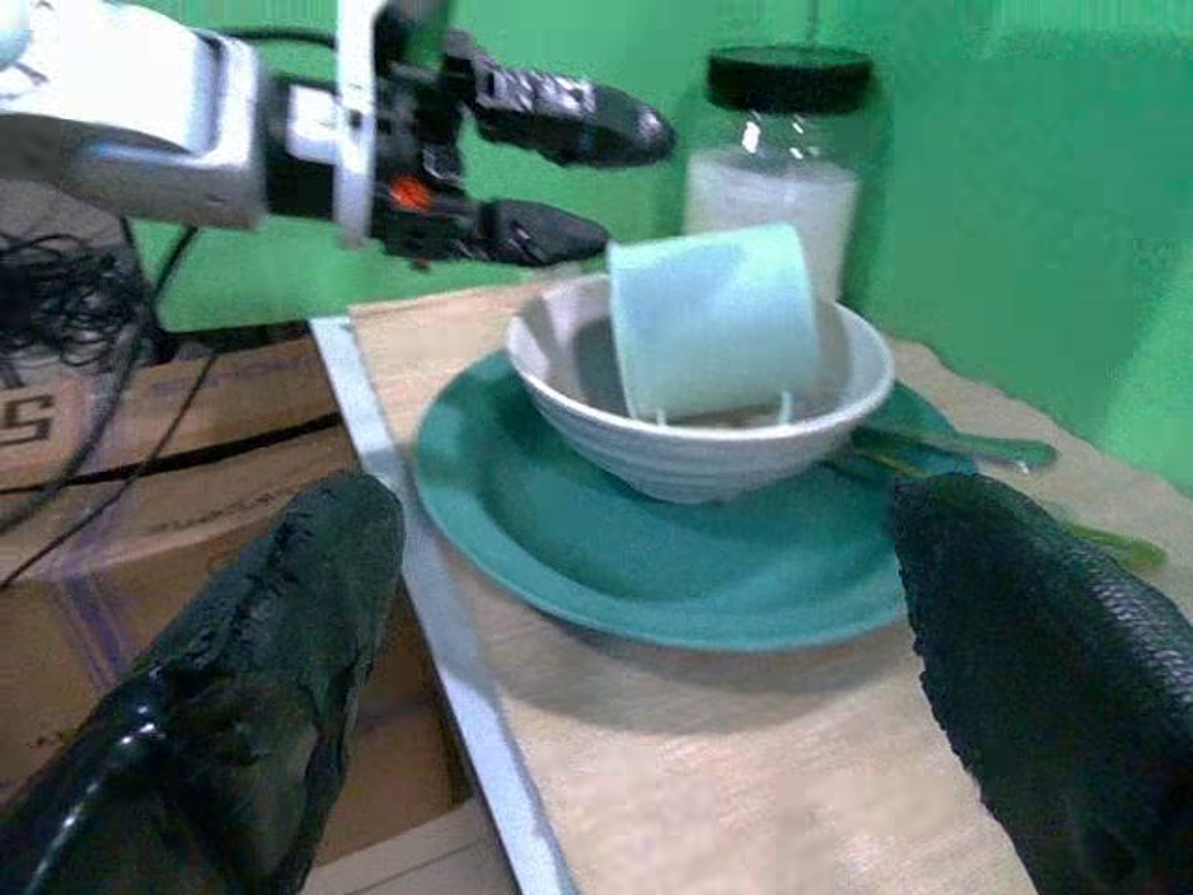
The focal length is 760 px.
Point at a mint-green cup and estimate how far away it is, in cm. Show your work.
Pixel: (711, 308)
Edge pixels: (613, 339), (813, 313)
Size in the image = √((813 − 613)² + (339 − 313)²) = 202 px
True size ≈ 7.8 cm
Depth = focal length × true size / size in the image = 760 × 7.8 / 202 = 29.3 cm
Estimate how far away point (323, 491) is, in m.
0.090
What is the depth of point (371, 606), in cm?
8.8
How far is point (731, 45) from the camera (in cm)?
48.3
